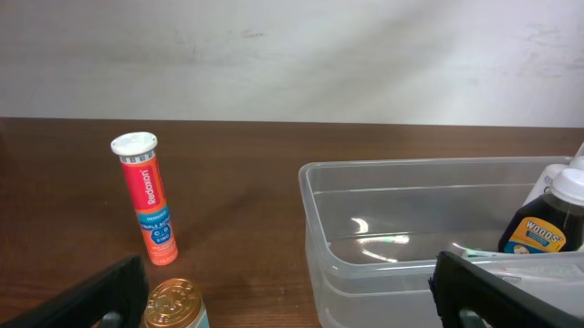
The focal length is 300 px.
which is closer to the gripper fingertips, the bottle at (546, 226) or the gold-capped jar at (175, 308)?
the gold-capped jar
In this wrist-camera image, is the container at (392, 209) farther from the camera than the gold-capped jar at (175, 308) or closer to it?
farther
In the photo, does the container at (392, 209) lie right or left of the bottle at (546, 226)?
left
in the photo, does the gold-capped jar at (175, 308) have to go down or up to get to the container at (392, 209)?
up
